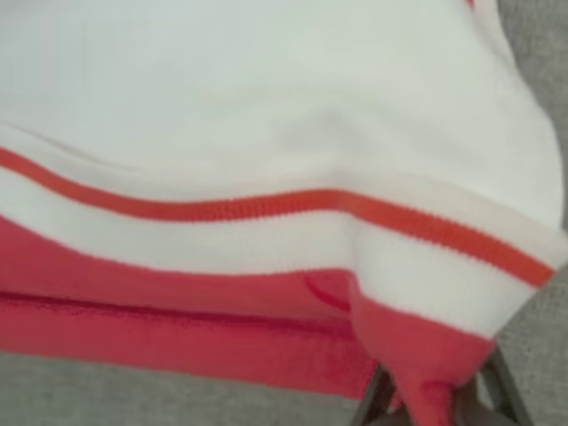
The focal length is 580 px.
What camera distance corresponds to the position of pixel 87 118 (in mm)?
146

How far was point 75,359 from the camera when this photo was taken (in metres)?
0.155

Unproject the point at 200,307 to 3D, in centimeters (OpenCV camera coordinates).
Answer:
(-1.7, 2.0, 12.9)

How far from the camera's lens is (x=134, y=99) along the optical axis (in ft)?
0.468

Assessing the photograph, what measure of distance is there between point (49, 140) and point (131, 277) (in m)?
0.039

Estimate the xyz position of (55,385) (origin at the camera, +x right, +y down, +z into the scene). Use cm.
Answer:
(-5.7, 4.4, 15.8)

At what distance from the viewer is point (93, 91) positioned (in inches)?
5.78

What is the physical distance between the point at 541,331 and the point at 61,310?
0.374 feet

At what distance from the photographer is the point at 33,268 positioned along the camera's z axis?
0.141 meters

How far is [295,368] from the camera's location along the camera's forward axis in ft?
0.441

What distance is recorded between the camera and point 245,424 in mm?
142

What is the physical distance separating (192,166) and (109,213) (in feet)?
0.064

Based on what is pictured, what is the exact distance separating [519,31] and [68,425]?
146 mm

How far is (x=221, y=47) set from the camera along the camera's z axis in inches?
5.44

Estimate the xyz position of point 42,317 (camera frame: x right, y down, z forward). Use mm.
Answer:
(-57, 26, 154)

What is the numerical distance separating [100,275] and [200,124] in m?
0.039

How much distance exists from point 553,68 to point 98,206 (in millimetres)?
104

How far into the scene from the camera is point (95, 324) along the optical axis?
0.493 feet
